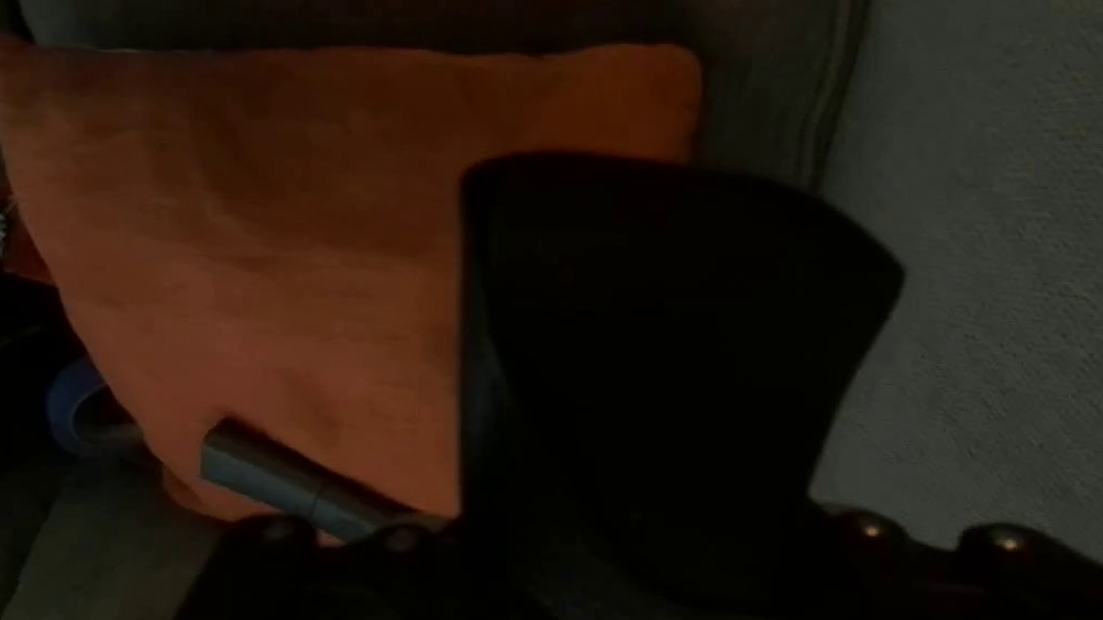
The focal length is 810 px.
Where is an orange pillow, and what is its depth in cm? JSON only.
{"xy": [295, 242], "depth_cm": 41.8}
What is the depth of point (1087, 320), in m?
0.28
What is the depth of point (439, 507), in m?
0.49
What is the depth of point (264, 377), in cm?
46.6
